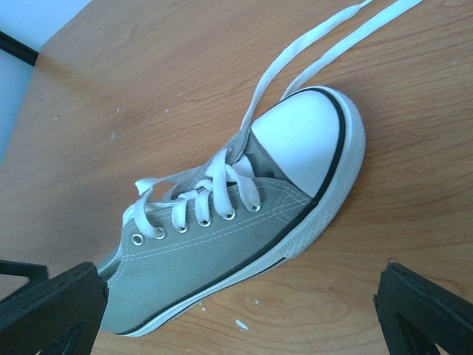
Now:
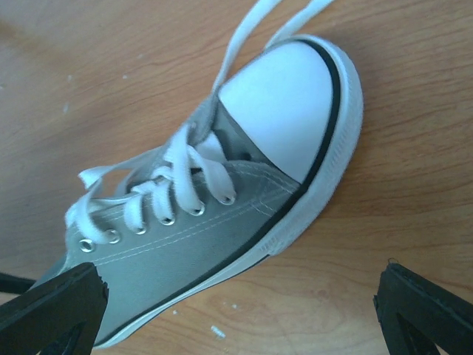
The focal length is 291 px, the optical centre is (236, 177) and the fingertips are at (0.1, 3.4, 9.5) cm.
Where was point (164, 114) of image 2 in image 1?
[200, 141]
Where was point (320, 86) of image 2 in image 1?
[329, 124]
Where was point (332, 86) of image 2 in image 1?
[339, 125]
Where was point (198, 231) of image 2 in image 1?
[228, 233]
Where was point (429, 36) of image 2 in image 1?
[417, 83]
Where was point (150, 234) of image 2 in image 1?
[189, 233]
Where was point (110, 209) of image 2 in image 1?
[161, 210]
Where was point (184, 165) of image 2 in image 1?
[222, 179]
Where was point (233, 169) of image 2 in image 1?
[259, 184]
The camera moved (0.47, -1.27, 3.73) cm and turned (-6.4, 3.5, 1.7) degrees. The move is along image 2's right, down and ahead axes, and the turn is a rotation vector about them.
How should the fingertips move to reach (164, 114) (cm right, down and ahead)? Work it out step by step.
In image 1: (200, 141)
Lens distortion: small
Corrected for the turn = (200, 141) rotated by (6.4, -3.5, -1.7) degrees = (179, 108)
Parallax in x = 179 - 164 = 15 px
Pixels from centre = 179 - 236 = -57 px
Depth = (focal length × move right - pixels from centre × move ahead) / parallax = (291 × 0.47 - (-57) × 3.73) / 15 = (136.77 - (-212.61)) / 15 = 349.38 / 15 = 23.3 cm
Right of the camera = (x - centre x) × depth / focal length = (164 - 236) × 23.3 / 291 = -5.8 cm
Down from the camera = (y - centre y) × depth / focal length = (114 - 177) × 23.3 / 291 = -5.0 cm
Offset = (right, down, depth) - fingertips = (-5.8, -5.0, 23.3) - (0.1, 3.4, 9.5) = (-5.9, -8.4, 13.8) cm
Is that point where the fingertips would close? no
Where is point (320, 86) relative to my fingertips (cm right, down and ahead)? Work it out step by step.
In image 1: (329, 124)
Lens distortion: small
Corrected for the turn = (329, 124) rotated by (6.4, -3.5, -1.7) degrees = (310, 88)
Parallax in x = 310 - 320 = -10 px
Pixels from centre = 310 - 236 = 74 px
Depth = (focal length × move right - pixels from centre × move ahead) / parallax = (291 × 0.47 - 74 × 3.73) / (-10) = (136.77 - 276.02) / (-10) = -139.25 / (-10) = 13.9 cm
Right of the camera = (x - centre x) × depth / focal length = (320 - 236) × 13.9 / 291 = 4.0 cm
Down from the camera = (y - centre y) × depth / focal length = (86 - 177) × 13.9 / 291 = -4.3 cm
Offset = (right, down, depth) - fingertips = (4.0, -4.3, 13.9) - (0.1, 3.4, 9.5) = (3.9, -7.7, 4.4) cm
Is that point where the fingertips would close? no
